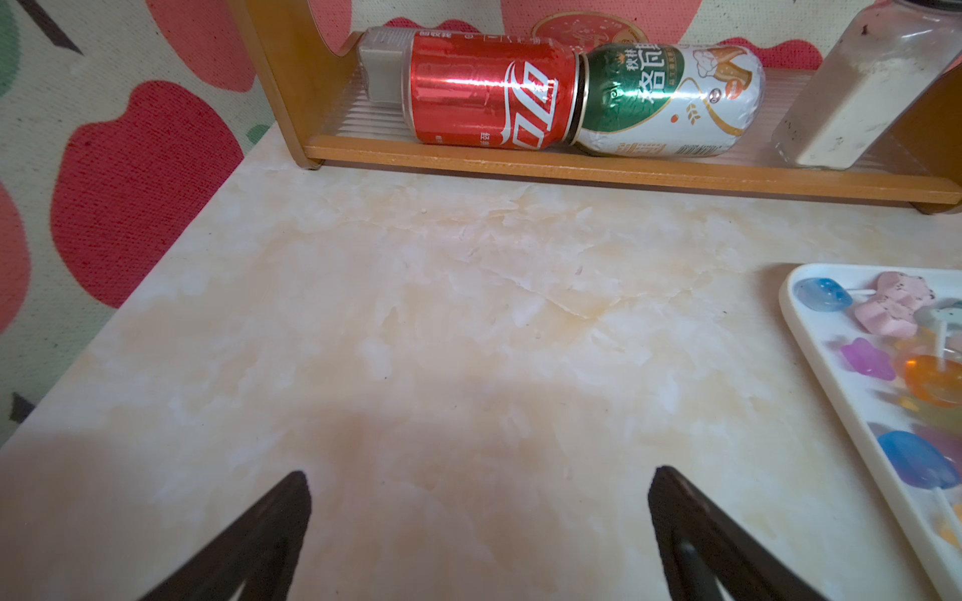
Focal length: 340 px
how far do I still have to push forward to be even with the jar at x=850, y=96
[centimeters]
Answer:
Roughly 17.8 centimeters ahead of the tips.
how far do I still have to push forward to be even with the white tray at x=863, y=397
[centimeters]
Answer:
Roughly 6.5 centimeters ahead of the tips.
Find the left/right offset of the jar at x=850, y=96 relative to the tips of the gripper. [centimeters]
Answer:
Approximately 23.6 centimeters to the right.
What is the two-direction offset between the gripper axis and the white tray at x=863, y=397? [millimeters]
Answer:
Shift 194 millimeters to the right and 30 millimeters down.
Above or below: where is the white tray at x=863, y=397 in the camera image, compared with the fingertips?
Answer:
In the camera image, the white tray at x=863, y=397 is above the fingertips.
